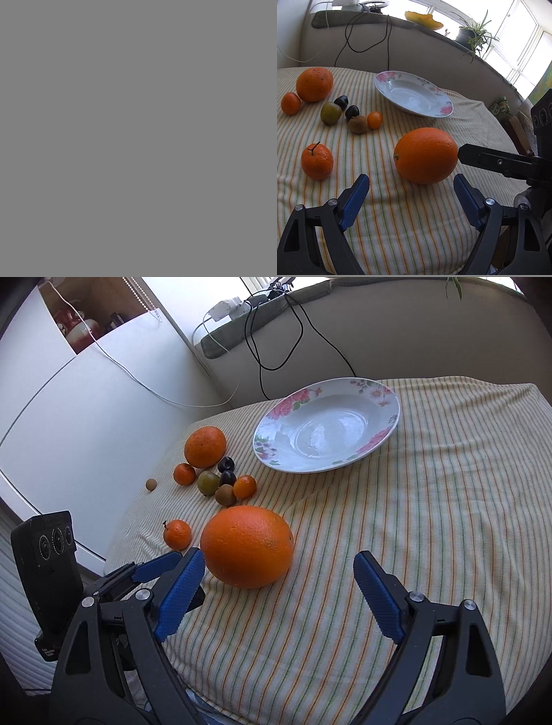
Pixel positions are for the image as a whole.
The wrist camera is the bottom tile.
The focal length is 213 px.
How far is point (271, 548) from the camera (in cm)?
13.3
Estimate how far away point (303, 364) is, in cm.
46.0
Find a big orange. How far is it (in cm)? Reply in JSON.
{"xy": [247, 547], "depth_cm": 13.1}
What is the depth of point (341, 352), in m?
0.402
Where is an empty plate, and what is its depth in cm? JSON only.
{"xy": [328, 429], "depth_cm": 24.2}
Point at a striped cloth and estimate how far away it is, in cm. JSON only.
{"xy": [431, 519], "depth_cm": 12.9}
